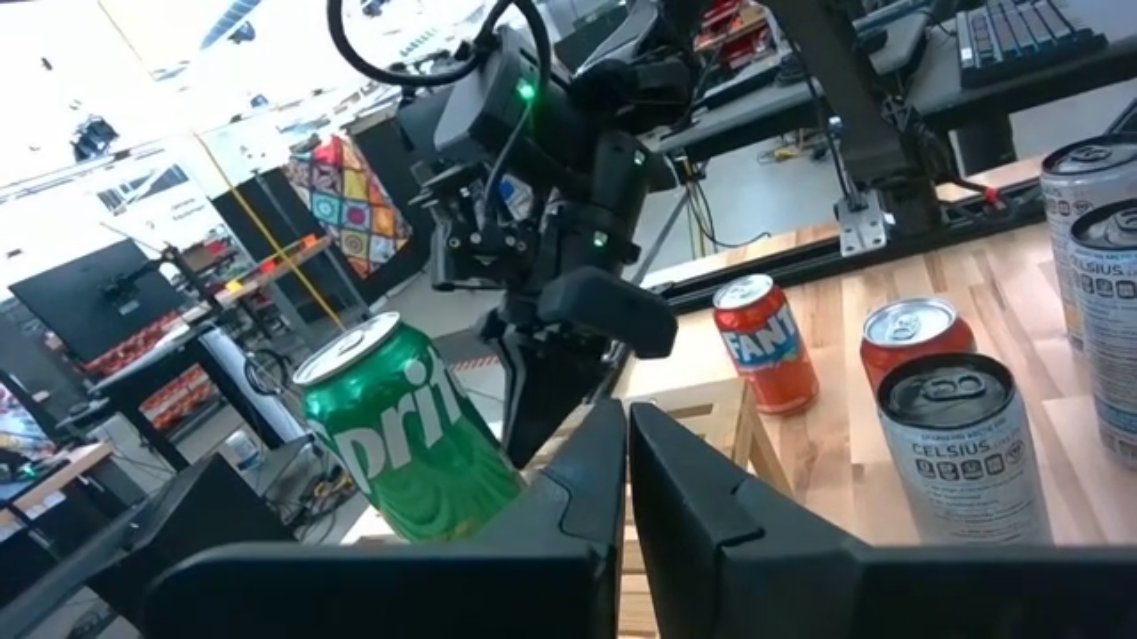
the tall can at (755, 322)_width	5.9 centimeters
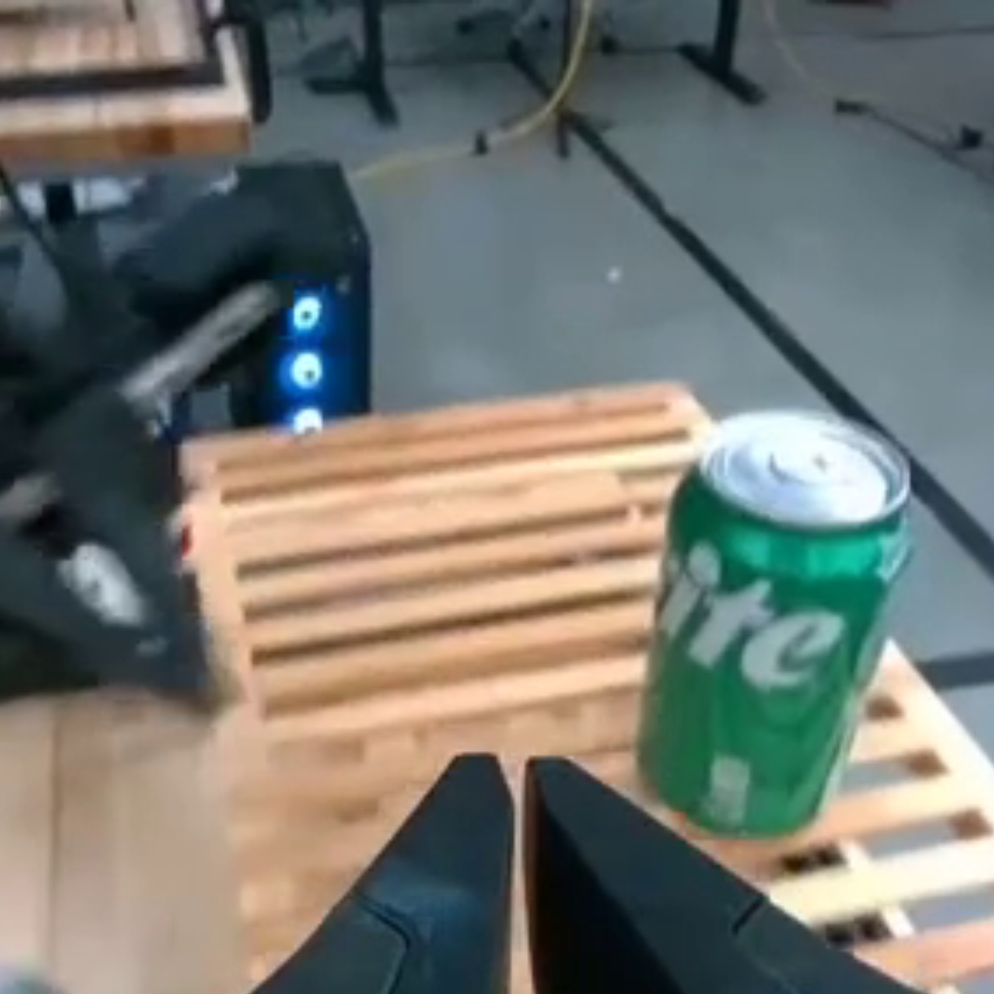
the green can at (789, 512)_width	6.2 centimeters
